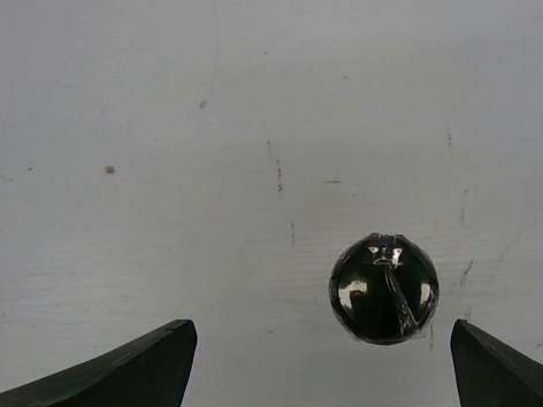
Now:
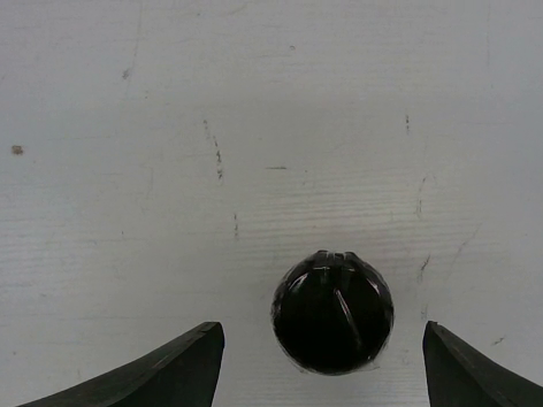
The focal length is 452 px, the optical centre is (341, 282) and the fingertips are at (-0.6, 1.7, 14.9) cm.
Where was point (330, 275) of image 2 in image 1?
[381, 253]
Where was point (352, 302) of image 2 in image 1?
[401, 278]
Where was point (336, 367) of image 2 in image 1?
[387, 335]
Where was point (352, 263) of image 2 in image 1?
[401, 243]
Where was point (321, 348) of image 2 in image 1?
[372, 320]
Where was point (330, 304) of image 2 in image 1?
[381, 279]
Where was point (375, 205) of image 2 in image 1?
[420, 214]
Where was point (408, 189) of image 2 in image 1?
[451, 199]
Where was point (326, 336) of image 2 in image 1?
[377, 306]
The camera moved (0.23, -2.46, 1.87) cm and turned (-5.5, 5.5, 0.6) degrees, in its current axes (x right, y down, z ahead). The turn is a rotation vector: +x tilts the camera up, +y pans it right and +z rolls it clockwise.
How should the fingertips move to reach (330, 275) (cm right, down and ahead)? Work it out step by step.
Match in image 1: (381, 253)
Lens distortion: small
Without the rotation = (381, 253) rotated by (5.5, -5.5, -0.6) degrees = (337, 209)
Shift in y = 209 − 275 = -66 px
Pixels from centre = 209 − 282 = -73 px
Depth = (focal length × move down − pixels from centre × move ahead) ÷ shift = (452 × (-2.46) − (-73) × 1.87) ÷ (-66) = (-1111.92 − (-136.51)) ÷ (-66) = -975.41 ÷ (-66) = 14.8 cm
Right of the camera = (x − centre x) × depth ÷ focal length = (330 − 341) × 14.8 ÷ 452 = -0.4 cm
Down from the camera = (y − centre y) × depth ÷ focal length = (275 − 282) × 14.8 ÷ 452 = -0.2 cm
Offset = (right, down, depth) − fingertips = (-0.4, -0.2, 14.8) − (-0.6, 1.7, 14.9) = (0.2, -1.9, -0.1) cm
Would closing now pinch that exact spot? maybe
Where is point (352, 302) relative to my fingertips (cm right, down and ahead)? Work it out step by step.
Match in image 1: (401, 278)
Lens distortion: small
Without the rotation = (401, 278) rotated by (5.5, -5.5, -0.6) degrees = (357, 234)
Shift in y = 234 − 302 = -68 px
Pixels from centre = 234 − 282 = -48 px
Depth = (focal length × move down − pixels from centre × move ahead) ÷ shift = (452 × (-2.46) − (-48) × 1.87) ÷ (-68) = (-1111.92 − (-89.76)) ÷ (-68) = -1022.16 ÷ (-68) = 15.0 cm
Right of the camera = (x − centre x) × depth ÷ focal length = (352 − 341) × 15.0 ÷ 452 = 0.4 cm
Down from the camera = (y − centre y) × depth ÷ focal length = (302 − 282) × 15.0 ÷ 452 = 0.7 cm
Offset = (right, down, depth) − fingertips = (0.4, 0.7, 15.0) − (-0.6, 1.7, 14.9) = (1.0, -1.0, 0.1) cm
Would closing now pinch that exact spot? maybe
